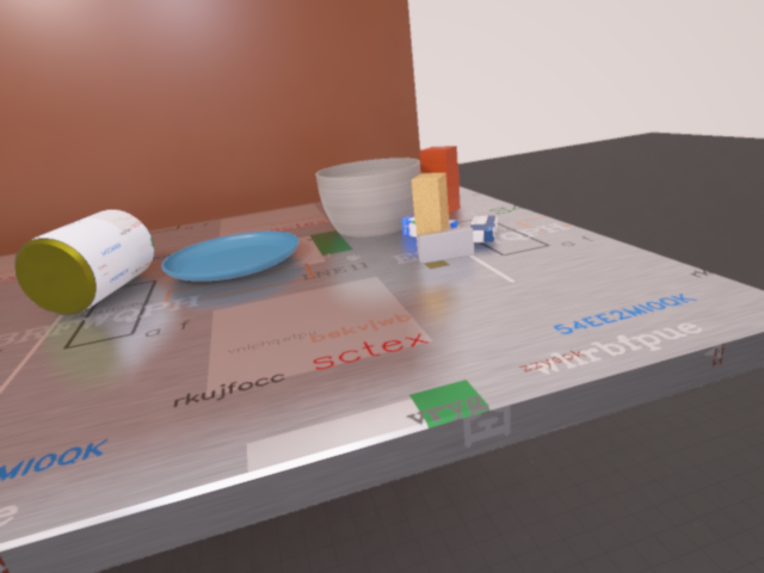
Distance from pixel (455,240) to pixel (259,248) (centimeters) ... 23.5 cm
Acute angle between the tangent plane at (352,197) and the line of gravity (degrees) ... 5°
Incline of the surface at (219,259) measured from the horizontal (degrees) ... 0°
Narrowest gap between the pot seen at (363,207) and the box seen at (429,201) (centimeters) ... 5.1 cm
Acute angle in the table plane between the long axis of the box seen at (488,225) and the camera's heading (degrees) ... 18°
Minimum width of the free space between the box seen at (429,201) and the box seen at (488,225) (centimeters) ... 1.9 cm
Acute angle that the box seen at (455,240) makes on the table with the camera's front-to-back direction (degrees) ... 83°
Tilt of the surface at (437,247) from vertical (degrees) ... 0°
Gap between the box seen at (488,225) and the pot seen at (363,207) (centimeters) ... 7.1 cm
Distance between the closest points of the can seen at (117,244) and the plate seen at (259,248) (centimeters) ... 1.4 cm
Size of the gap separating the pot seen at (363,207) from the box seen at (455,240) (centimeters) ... 9.8 cm
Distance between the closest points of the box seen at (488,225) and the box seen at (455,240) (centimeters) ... 3.1 cm
